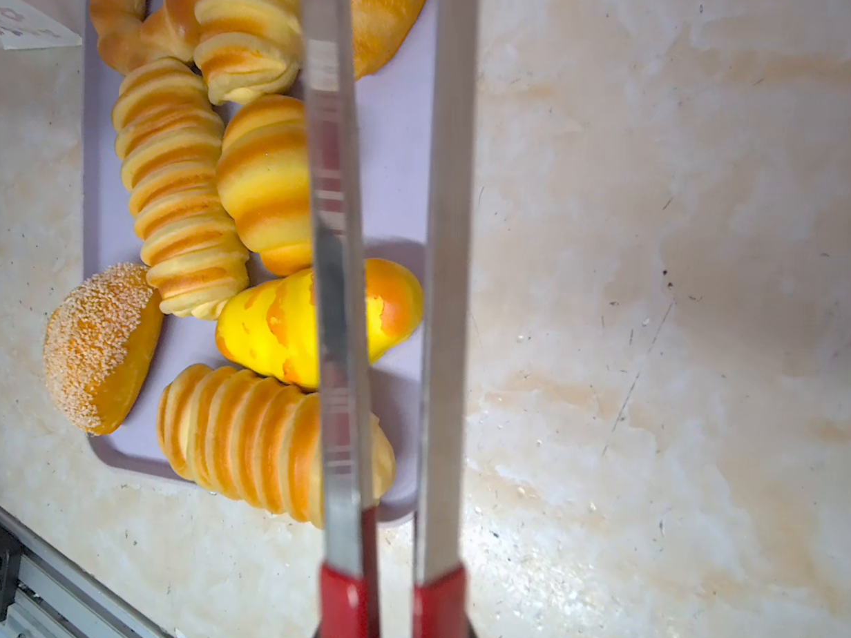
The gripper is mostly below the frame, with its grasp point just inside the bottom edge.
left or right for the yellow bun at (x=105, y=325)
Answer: Going by the photo, left.
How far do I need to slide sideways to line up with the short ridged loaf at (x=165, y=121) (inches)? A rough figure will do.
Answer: From here, 5 inches left.
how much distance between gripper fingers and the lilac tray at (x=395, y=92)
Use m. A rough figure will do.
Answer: 0.23 meters away.
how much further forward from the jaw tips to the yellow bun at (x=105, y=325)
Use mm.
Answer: Something like 194 millimeters.
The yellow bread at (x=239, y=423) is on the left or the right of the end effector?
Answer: Looks like left.
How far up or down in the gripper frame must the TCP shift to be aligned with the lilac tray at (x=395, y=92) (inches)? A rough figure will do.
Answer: You'd move 4 inches up.
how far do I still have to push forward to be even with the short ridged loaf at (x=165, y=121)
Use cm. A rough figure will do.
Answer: Approximately 23 centimeters.
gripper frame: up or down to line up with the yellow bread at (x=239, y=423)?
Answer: It's down.
